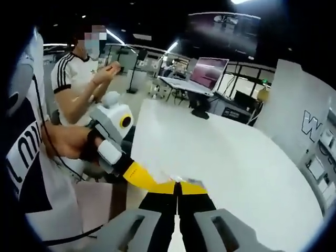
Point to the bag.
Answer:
[180, 180]

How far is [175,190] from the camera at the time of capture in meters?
0.092

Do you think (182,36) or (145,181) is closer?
(145,181)

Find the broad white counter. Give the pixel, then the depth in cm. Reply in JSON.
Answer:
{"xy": [236, 152], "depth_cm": 36.9}

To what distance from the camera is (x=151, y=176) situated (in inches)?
7.78

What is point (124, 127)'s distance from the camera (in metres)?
0.192

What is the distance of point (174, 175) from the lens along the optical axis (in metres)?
0.215

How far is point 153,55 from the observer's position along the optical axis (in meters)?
4.240

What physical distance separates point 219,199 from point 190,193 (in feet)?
0.518

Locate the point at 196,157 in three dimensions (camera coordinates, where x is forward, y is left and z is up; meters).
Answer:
(0.285, -0.058, -0.069)

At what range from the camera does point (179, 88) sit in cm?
51.4

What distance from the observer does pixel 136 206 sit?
0.137 m

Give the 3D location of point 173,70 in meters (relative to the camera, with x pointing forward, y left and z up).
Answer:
(4.125, 0.047, 2.505)

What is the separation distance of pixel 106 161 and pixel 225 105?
231.1 cm

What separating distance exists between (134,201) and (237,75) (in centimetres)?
472.7

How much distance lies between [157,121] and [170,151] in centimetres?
15.6

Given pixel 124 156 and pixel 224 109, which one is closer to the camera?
pixel 124 156

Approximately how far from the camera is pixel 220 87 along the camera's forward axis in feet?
14.122

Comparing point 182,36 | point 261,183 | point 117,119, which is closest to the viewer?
point 117,119
